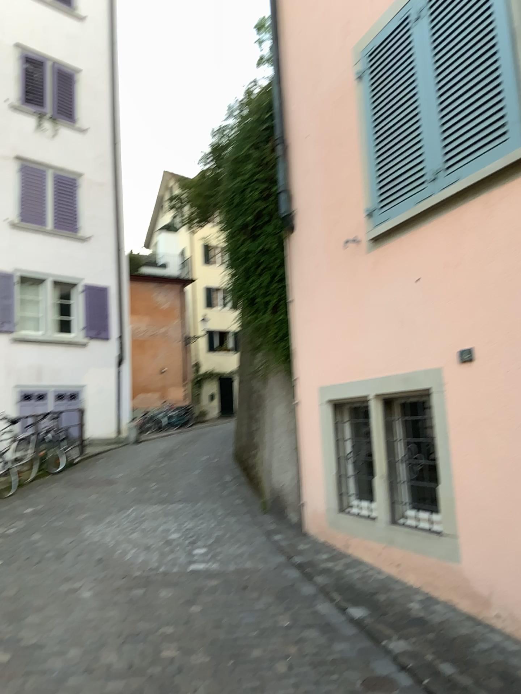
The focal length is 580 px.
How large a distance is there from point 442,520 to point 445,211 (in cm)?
196

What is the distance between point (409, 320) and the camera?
3.97 meters

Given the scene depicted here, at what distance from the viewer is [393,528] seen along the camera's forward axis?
4.16 m

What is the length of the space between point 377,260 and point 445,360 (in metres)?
1.07

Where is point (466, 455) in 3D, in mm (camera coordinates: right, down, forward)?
(1221, 658, 3447)

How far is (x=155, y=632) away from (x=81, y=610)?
0.61 m

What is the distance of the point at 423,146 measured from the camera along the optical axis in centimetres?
382

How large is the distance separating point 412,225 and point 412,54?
3.76 feet

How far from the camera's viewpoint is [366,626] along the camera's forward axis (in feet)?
11.2

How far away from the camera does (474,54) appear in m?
3.41

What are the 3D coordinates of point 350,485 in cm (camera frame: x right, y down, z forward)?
(75, 119, 489)

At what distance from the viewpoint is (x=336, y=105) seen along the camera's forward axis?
4.87 metres

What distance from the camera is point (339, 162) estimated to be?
15.9ft

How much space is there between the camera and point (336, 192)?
4879 mm

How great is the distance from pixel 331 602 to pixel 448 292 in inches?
83.9

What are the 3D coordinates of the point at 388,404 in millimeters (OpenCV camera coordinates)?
(935, 436, 4281)

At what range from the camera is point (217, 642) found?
326cm

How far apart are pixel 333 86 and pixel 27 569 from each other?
15.2ft
